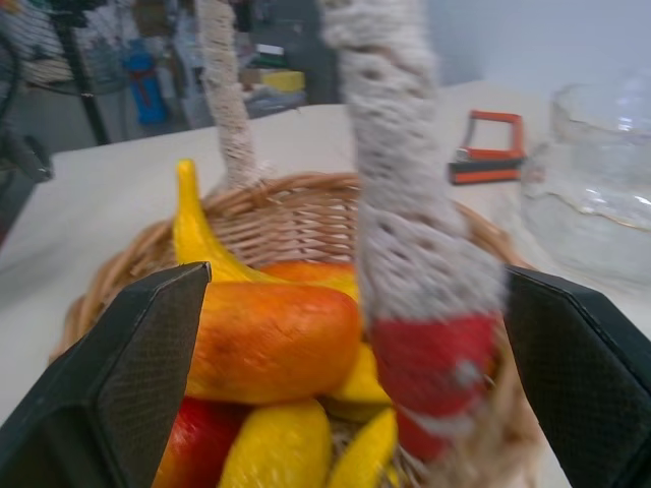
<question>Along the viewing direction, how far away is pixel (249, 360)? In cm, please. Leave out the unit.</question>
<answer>15.0</answer>
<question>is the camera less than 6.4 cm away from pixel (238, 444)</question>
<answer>no</answer>
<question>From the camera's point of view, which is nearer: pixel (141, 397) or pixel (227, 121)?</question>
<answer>pixel (141, 397)</answer>
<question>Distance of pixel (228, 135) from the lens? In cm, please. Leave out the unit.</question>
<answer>21.1</answer>
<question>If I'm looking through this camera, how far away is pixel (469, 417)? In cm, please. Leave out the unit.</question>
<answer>7.8</answer>
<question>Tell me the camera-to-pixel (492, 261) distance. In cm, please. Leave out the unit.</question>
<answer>7.3</answer>
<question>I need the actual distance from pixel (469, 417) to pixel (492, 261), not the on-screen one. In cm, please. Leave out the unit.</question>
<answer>3.1</answer>
